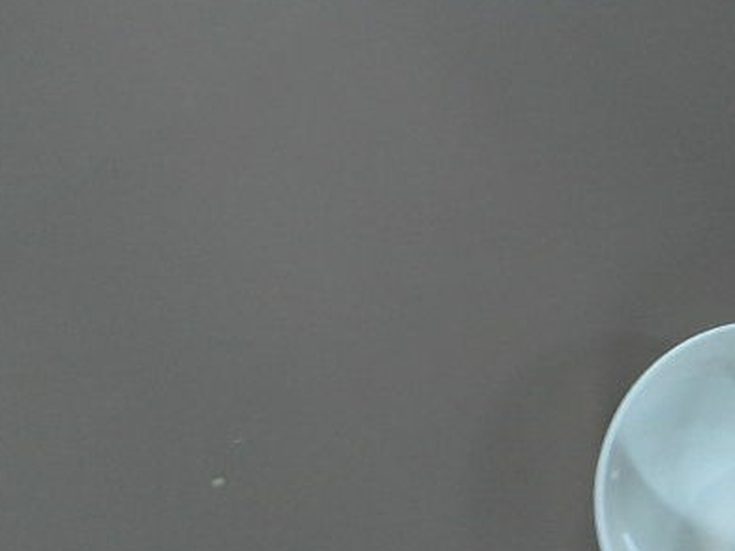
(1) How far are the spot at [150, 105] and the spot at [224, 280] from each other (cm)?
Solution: About 7.3 cm.
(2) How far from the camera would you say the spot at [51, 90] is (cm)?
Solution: About 33.7 cm.
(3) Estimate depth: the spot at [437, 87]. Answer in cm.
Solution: About 33.4 cm.
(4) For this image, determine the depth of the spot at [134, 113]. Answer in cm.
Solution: About 33.5 cm.
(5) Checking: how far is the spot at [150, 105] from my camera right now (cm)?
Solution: About 33.6 cm.
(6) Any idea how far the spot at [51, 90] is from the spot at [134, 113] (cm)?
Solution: About 3.2 cm.
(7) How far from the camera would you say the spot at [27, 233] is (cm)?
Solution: About 33.0 cm.
